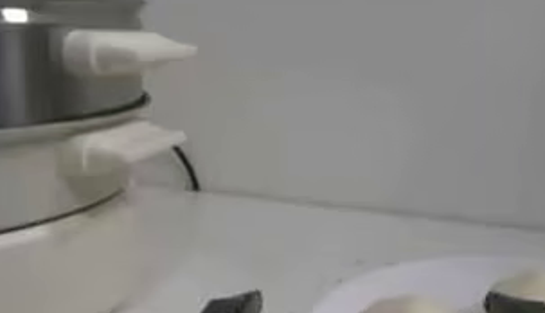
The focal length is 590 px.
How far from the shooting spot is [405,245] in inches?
22.86

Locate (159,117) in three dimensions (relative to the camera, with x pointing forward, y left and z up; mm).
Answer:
(739, 135, 47)

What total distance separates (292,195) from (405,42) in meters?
0.222

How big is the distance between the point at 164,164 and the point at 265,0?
235 mm

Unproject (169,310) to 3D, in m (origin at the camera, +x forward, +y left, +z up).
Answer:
(0.443, 0.074, -0.113)

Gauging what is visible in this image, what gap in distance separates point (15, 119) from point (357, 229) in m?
0.393

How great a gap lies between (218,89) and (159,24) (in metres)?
0.102

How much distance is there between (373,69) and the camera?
2.117ft

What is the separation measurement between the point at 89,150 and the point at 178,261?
0.214 metres

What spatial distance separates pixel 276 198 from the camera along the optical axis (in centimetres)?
71.3

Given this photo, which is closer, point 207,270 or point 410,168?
point 207,270

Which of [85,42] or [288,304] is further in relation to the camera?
[288,304]

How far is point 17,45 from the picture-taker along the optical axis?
0.310 meters

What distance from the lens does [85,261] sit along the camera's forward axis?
37.2cm

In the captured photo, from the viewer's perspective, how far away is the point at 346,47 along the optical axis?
65.1 cm

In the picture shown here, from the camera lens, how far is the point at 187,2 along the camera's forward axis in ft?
2.293

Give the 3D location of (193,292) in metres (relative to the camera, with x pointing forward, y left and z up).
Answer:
(0.472, 0.060, -0.106)

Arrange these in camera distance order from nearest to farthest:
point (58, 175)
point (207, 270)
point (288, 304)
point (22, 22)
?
point (22, 22) → point (58, 175) → point (288, 304) → point (207, 270)

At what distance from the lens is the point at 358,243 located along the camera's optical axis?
0.584m

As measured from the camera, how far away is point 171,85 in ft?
2.382

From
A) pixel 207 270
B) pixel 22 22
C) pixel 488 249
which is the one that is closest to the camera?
pixel 22 22

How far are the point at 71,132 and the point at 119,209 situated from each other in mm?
78
